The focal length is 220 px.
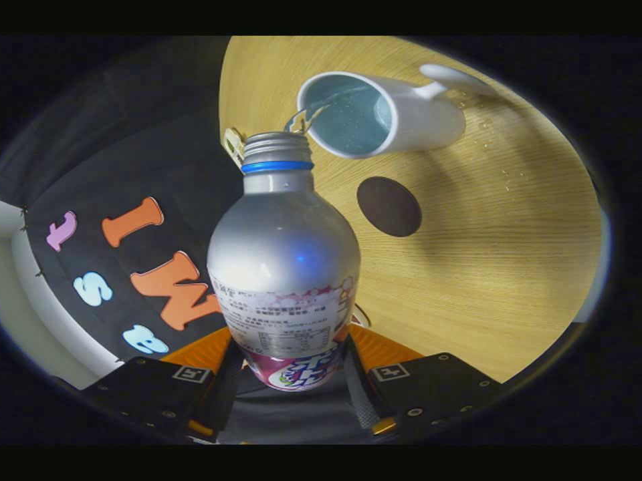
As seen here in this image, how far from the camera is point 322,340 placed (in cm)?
9.0

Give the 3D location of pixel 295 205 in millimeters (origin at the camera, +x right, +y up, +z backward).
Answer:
(-9, 15, -79)

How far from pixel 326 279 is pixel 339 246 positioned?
0.015m

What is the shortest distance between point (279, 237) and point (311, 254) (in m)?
0.013

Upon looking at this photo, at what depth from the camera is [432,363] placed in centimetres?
7.5

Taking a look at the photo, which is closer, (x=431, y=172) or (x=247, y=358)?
(x=247, y=358)

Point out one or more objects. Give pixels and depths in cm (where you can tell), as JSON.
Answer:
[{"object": "silver bottle", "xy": [283, 260], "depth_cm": 7.0}, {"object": "wooden table", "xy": [493, 267]}, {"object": "dark round coaster", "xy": [388, 206]}, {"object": "white mug", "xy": [386, 113]}]

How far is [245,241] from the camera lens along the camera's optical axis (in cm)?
7.2

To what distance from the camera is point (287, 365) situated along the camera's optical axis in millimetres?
92

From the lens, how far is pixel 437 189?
157 mm

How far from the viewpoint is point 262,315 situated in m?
0.076

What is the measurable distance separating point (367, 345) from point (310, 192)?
94mm

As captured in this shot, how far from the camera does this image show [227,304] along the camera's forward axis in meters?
0.082

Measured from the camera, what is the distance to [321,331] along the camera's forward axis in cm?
8.6

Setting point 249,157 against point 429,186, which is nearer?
point 249,157

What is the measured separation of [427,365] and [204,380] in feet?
0.312

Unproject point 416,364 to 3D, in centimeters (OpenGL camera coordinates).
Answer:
(4.6, -6.2, -7.6)

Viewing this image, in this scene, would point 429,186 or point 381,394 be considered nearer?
point 381,394
